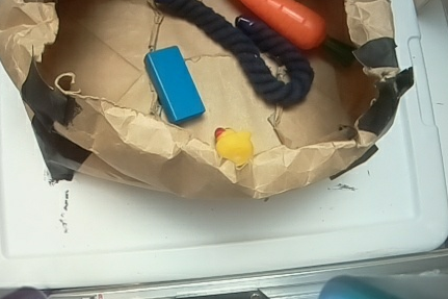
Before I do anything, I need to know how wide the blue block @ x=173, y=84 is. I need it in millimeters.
Approx. 33 mm
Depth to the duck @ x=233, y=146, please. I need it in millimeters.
Approx. 276 mm
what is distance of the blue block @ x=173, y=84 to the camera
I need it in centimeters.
Approx. 28.9 cm
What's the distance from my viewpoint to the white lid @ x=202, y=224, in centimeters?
Approx. 29.5 cm
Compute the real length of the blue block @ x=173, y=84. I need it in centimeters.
Approx. 6.8 cm
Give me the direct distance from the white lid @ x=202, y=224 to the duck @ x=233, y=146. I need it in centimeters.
Approx. 7.1 cm
